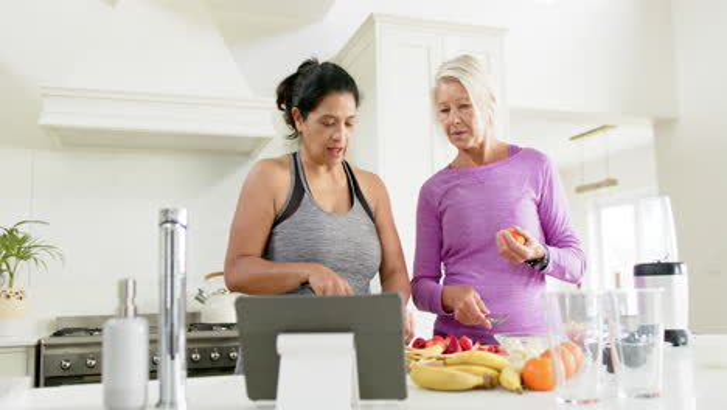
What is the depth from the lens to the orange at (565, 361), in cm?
90.8
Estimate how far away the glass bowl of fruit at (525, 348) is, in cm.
106.5
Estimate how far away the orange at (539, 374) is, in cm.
98.6
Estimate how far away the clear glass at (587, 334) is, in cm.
92.1
